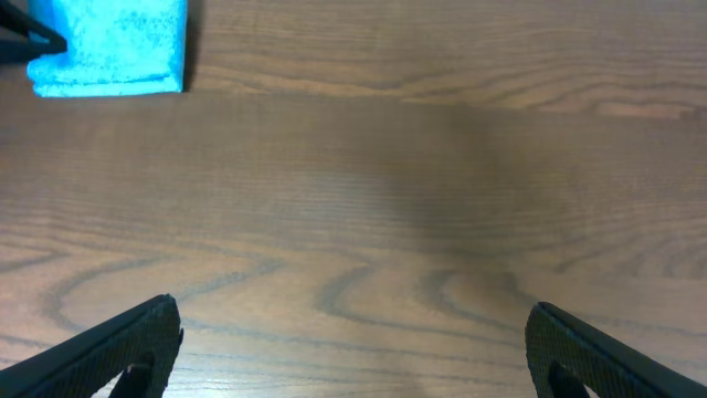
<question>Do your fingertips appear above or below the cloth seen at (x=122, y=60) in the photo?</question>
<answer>below</answer>
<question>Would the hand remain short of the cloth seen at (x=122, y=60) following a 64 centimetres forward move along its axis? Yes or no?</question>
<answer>no</answer>
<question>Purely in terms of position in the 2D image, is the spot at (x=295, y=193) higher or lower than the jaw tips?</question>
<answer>higher</answer>
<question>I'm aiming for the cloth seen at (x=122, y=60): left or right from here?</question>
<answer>left</answer>
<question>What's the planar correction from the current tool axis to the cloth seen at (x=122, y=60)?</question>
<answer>left by 23.1 centimetres; up by 4.9 centimetres</answer>
